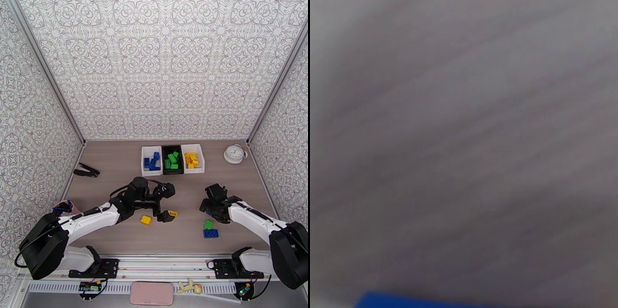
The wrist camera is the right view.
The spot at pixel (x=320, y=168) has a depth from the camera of 9.8 centimetres.
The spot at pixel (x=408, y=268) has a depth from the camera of 9.8 centimetres.
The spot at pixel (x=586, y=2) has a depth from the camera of 8.8 centimetres.
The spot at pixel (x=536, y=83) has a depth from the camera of 9.2 centimetres.
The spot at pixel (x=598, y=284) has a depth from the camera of 9.5 centimetres.
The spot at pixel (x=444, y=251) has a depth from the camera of 9.7 centimetres.
